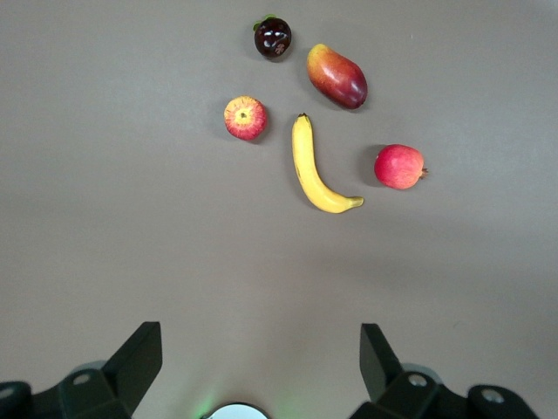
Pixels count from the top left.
Operator: If things can only be pushed rightward in the camera's view, which of the apple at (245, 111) or the banana should be pushed to widen the gap between them?
Robot: The banana
Operator: If this picture were rotated 90 degrees counterclockwise, which of the apple or the banana would be further left?
Robot: The apple
Operator: If the banana and the apple were packed into a tray keeping their left-to-right order from the photo, which end would the apple go in, left or right?
Robot: Left
